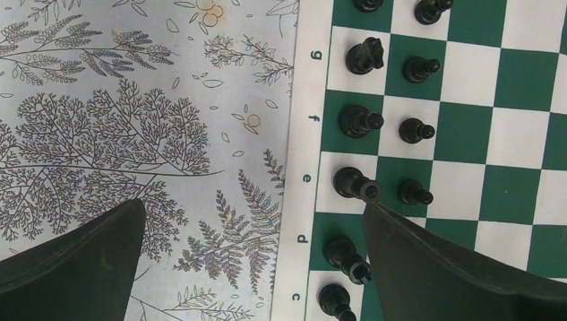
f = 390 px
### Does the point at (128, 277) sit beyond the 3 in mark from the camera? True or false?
true

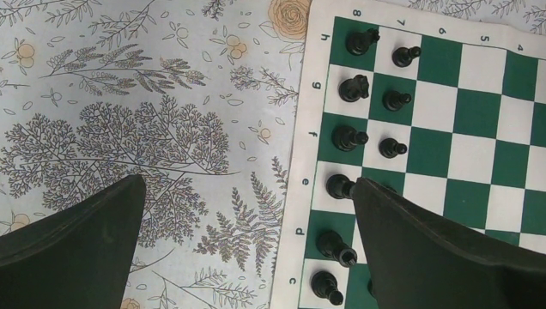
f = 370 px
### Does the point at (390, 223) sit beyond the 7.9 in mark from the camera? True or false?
false

